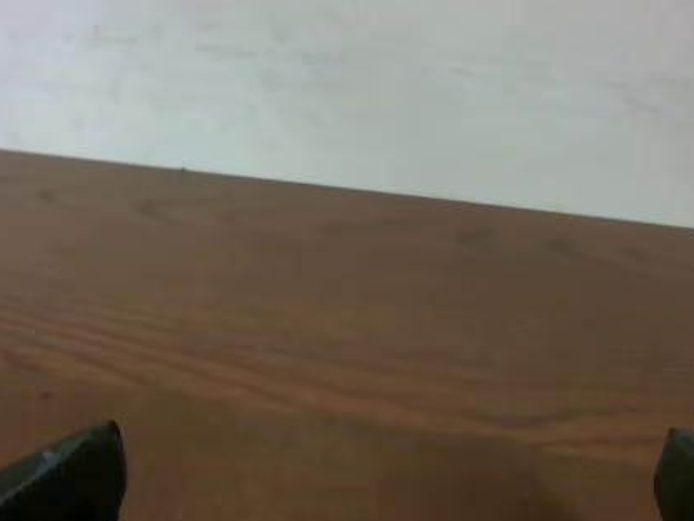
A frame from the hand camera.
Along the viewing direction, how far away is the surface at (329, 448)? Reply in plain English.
The surface at (329, 448) sits 30.6 cm from the camera.
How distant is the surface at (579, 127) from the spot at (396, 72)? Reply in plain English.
The segment joining the spot at (396, 72) and the surface at (579, 127) has a length of 19.9 cm.
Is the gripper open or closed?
The gripper looks open, with its dark fingertips far apart and nothing between them.
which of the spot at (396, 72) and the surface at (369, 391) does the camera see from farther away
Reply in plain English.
Looking at the spot at (396, 72) and the surface at (369, 391), the one further back is the spot at (396, 72).
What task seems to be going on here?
No clear task can be made out, as no object is being held or handled in view.
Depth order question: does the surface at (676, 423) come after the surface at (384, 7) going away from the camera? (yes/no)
no
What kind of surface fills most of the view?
It is a brown surface with a wood grain, with a whitish area beyond its edge.
